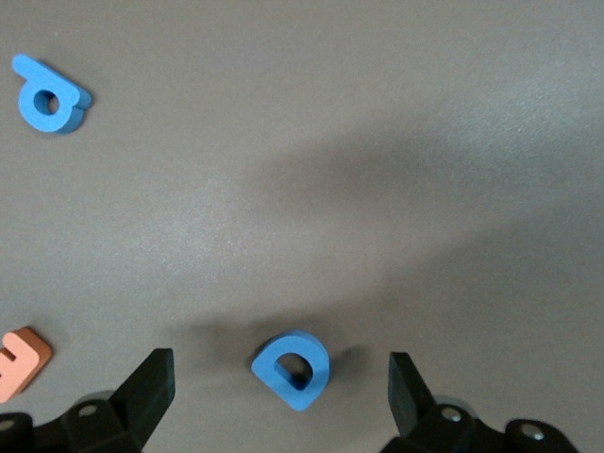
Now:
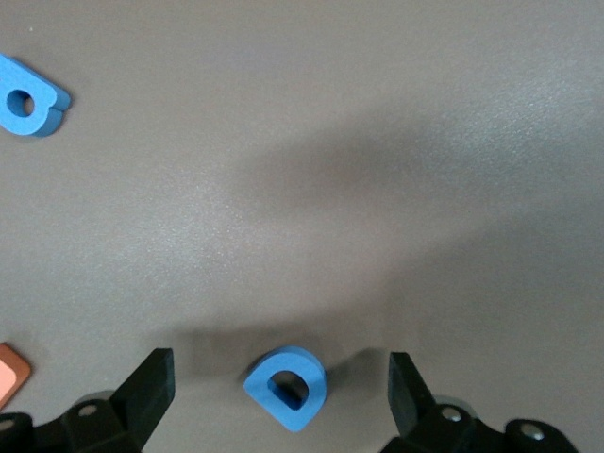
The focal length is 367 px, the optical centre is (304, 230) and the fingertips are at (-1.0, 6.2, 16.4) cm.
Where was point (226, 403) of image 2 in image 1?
[234, 384]
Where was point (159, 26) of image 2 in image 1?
[173, 30]
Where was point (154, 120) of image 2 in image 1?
[169, 118]
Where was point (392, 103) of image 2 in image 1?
[391, 102]
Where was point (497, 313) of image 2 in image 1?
[498, 310]
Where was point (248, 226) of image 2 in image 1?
[256, 218]
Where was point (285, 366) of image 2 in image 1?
[290, 349]
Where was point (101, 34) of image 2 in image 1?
[120, 38]
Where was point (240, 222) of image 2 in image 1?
[248, 213]
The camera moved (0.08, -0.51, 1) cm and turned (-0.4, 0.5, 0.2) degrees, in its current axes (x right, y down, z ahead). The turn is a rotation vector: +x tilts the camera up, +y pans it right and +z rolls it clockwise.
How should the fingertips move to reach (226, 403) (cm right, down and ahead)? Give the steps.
Match in image 1: (234, 384)
Lens distortion: small
With the camera's turn undone = (234, 384) rotated by (0.4, -0.5, -0.2) degrees = (231, 382)
Parallax in y = 382 - 403 = -21 px
Pixels from centre = 382 - 230 = 152 px
Depth = (focal length * move down - pixels from centre * move ahead) / parallax = (367 * (-0.51) - 152 * 1) / (-21) = (-187.17 - 152) / (-21) = -339.17 / (-21) = 16.2 cm
Right of the camera = (x - centre x) * depth / focal length = (226 - 304) * 16.2 / 367 = -3.4 cm
Down from the camera = (y - centre y) * depth / focal length = (403 - 230) * 16.2 / 367 = 7.6 cm
Offset = (right, down, depth) - fingertips = (-3.4, 7.6, 16.2) - (-1.0, 6.2, 16.4) = (-2.4, 1.4, -0.2) cm
Between the fingers? maybe
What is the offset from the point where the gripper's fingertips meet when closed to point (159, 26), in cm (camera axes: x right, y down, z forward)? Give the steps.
Match in image 1: (173, 30)
Lens distortion: small, but there's too little parallax to triangulate reliably
Depth by eye ~ 14.9 cm
Right of the camera ~ -6.0 cm
Down from the camera ~ -8.4 cm
Offset = (right, down, depth) - fingertips = (-6.0, -8.4, 14.9) - (-1.0, 6.2, 16.4) = (-5.0, -14.6, -1.5) cm
Between the fingers? no
